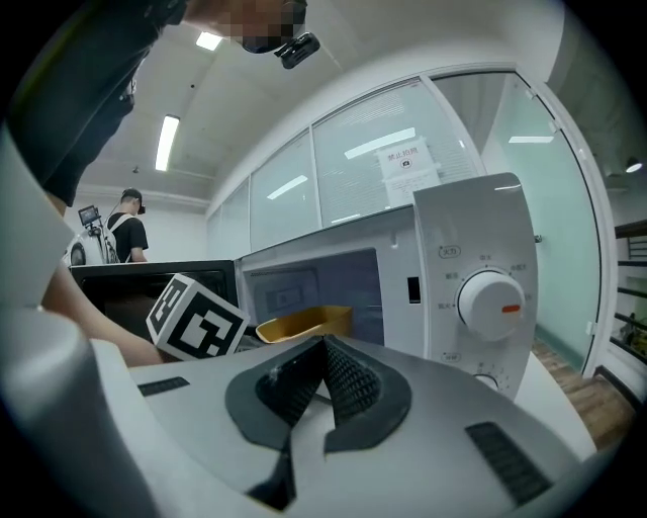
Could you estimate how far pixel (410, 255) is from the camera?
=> Roughly 12.0 cm.
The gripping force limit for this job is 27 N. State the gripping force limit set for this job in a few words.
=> 27 N
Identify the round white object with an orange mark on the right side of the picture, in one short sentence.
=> It is a control knob on an appliance.
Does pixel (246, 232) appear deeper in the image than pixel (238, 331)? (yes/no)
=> Yes
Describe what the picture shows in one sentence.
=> A black gripper is in front of an open white microwave with a yellow container inside, next to a cube with black-and-white markers, with one person close by and another in the background.
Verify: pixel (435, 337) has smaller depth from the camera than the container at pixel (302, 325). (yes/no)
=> Yes
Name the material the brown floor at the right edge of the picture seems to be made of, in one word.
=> Wood
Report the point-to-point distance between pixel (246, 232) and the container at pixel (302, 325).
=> Straight line: 186.0 cm.
